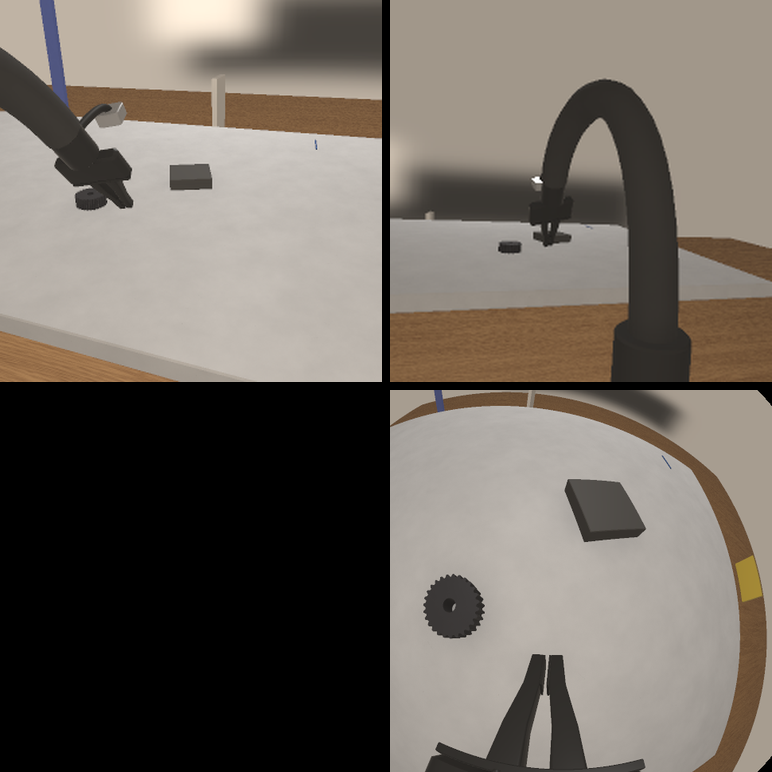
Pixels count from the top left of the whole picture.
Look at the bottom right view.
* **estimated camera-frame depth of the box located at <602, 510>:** 0.20 metres
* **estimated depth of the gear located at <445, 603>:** 0.12 metres
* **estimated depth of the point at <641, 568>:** 0.22 metres
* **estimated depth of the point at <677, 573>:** 0.24 metres
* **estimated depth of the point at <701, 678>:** 0.21 metres
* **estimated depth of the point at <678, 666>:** 0.20 metres
